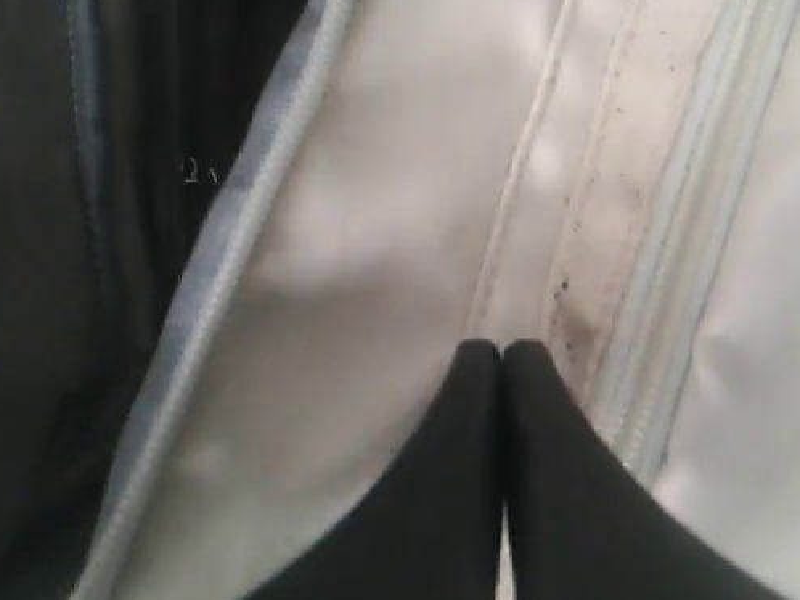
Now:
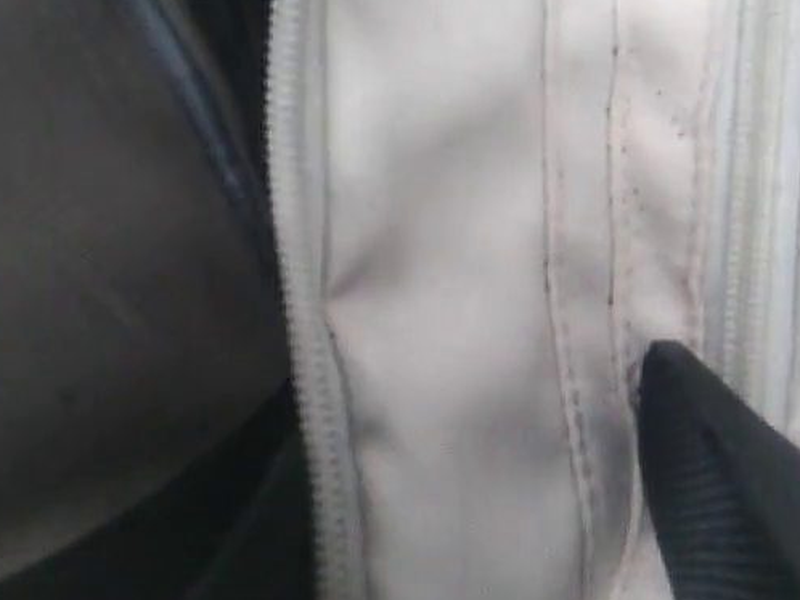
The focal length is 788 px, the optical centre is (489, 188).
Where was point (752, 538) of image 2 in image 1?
on the gripper
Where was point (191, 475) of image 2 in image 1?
on the gripper
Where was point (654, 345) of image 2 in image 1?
on the gripper
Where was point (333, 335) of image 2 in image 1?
moved
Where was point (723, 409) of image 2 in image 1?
on the gripper
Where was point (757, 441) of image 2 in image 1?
on the gripper
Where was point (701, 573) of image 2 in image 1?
on the gripper
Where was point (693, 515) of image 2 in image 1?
on the gripper
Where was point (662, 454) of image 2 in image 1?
on the gripper
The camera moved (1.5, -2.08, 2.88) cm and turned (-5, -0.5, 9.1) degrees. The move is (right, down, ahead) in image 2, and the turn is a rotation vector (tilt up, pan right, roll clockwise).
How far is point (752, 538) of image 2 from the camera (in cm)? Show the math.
Match in image 1: it moves with the camera, so can't triangulate
Depth by eye ≈ 7.5 cm
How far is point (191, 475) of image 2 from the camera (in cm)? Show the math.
Match in image 1: it moves with the camera, so can't triangulate
Depth by eye ≈ 8.1 cm
